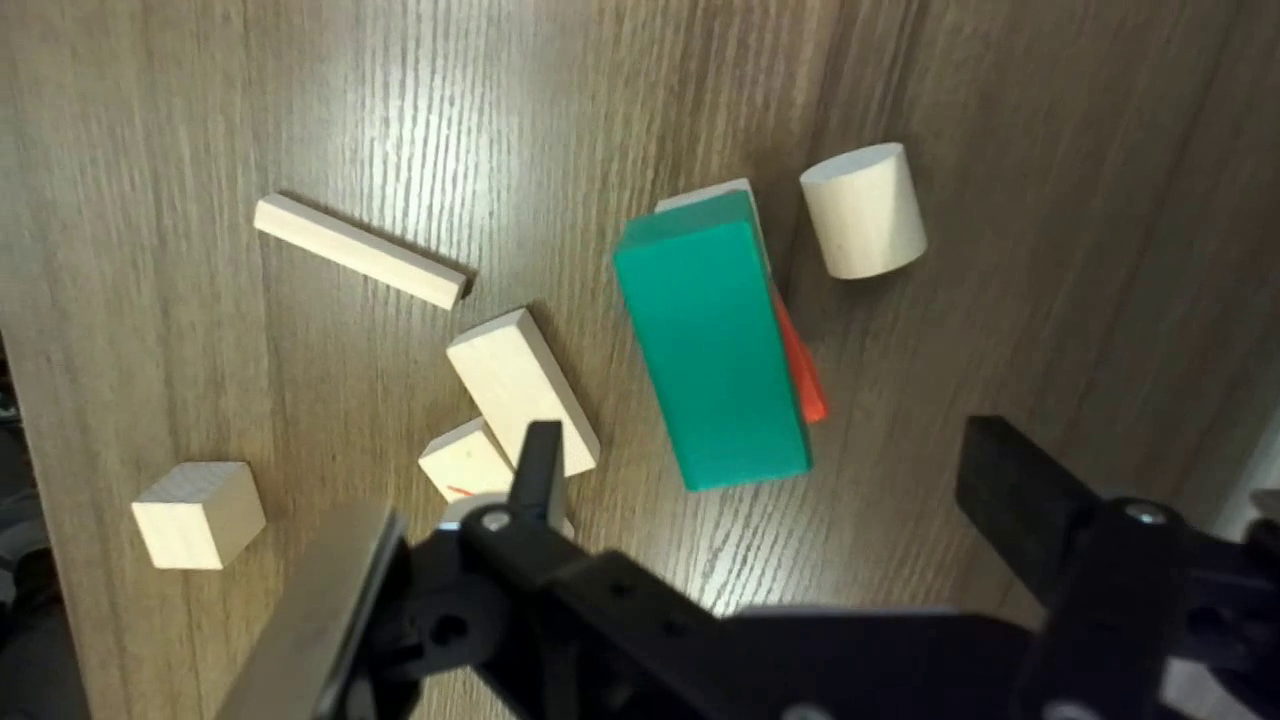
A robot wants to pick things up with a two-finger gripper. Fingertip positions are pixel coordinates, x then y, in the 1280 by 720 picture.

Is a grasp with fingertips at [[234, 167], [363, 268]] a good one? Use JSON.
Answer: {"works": false, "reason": "finger_hits_object"}

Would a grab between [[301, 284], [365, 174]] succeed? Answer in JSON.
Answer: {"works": true}

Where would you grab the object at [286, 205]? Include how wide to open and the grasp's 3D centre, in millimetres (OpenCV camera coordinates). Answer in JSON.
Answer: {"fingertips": [[357, 289], [380, 204]], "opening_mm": 33, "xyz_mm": [-93, -39, 251]}

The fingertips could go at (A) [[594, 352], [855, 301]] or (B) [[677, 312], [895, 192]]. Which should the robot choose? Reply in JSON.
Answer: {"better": "A", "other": "finger_hits_object"}

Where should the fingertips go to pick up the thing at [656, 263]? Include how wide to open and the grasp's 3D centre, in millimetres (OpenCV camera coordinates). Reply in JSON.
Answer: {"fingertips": [[618, 342], [822, 291]], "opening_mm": 53, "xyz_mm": [19, -12, 187]}

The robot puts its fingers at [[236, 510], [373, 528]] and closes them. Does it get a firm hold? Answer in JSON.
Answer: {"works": false, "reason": "finger_hits_object"}

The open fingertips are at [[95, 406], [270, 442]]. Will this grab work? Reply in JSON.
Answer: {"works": false, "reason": "misses"}

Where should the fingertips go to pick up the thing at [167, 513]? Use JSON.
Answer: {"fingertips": [[194, 435], [253, 560]]}

